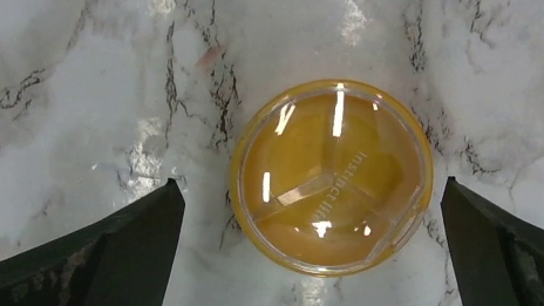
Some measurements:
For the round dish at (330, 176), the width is 0.076 m.
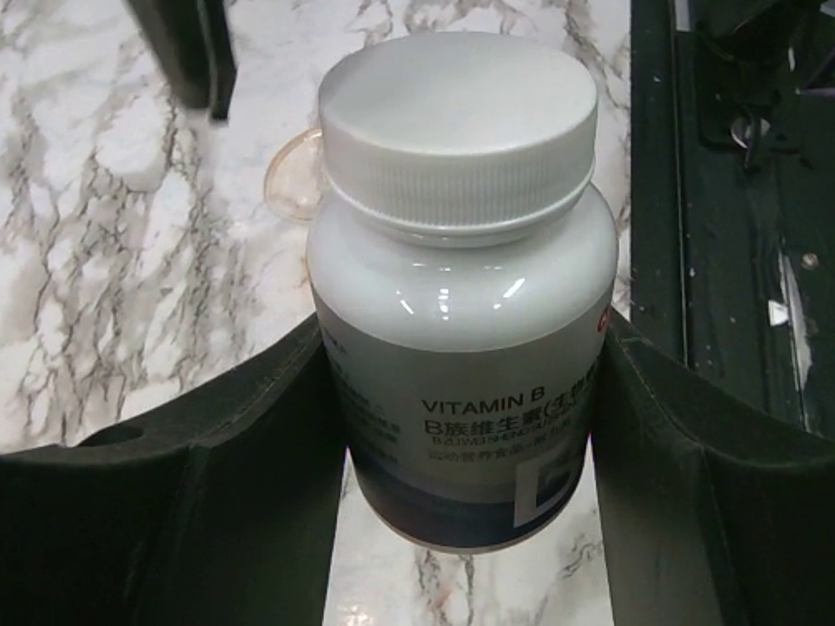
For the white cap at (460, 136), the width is 0.035 m.
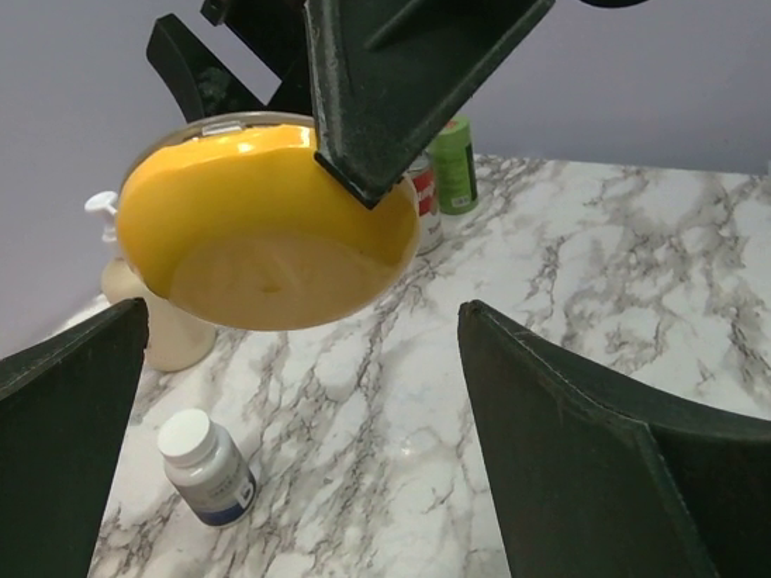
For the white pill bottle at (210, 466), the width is 0.050 m.
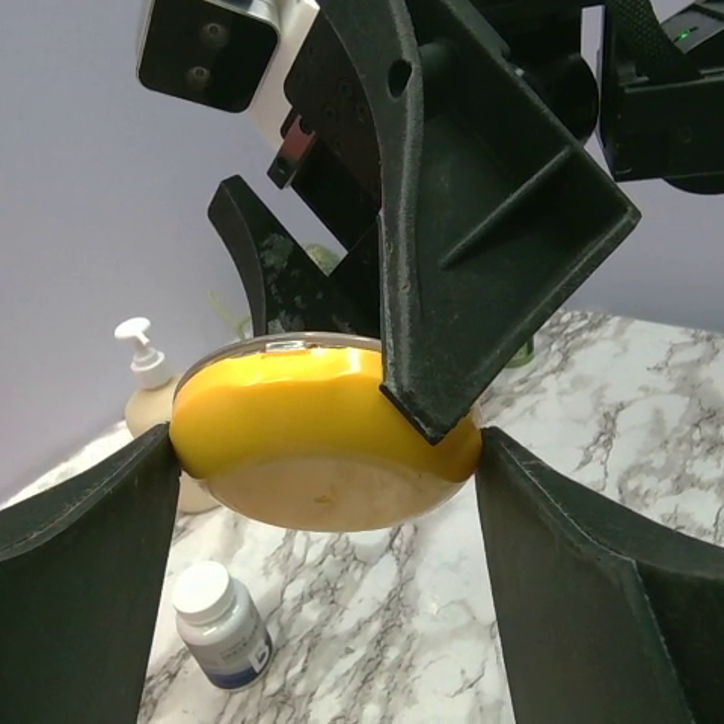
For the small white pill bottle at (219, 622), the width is 0.049 m.
